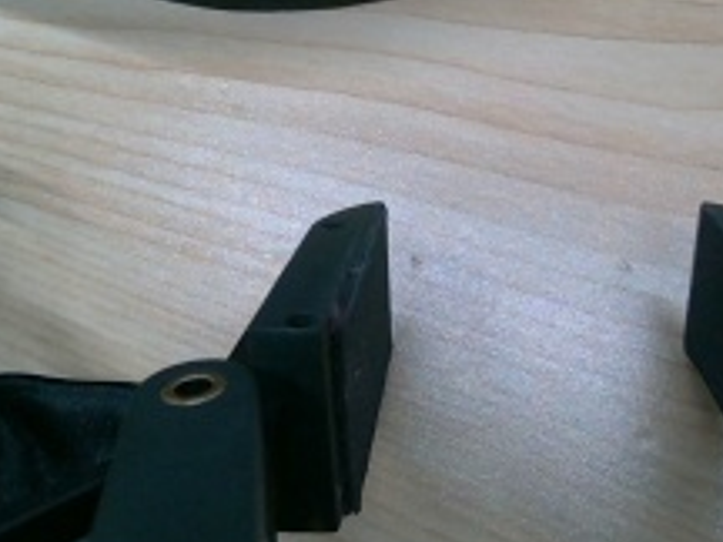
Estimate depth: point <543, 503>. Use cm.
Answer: about 9.8 centimeters
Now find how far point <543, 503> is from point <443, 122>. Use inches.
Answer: about 2.6 inches
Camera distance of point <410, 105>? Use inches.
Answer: about 5.2 inches
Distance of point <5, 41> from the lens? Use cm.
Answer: about 15.3 centimeters
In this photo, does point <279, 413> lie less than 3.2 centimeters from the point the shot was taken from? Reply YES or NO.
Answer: NO
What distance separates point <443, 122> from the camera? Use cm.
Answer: about 12.9 centimeters
